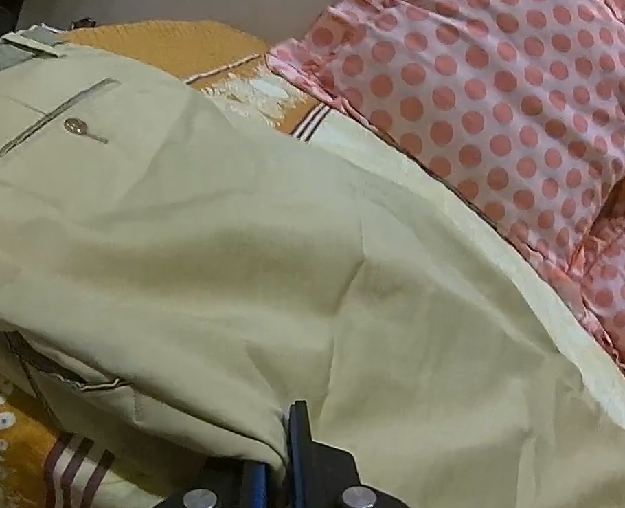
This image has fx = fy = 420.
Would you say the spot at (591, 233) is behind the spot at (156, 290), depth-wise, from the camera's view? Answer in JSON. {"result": true}
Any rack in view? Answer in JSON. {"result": false}
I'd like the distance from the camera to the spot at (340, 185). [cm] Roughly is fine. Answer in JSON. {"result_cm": 26}
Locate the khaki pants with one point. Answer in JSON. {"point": [158, 247]}
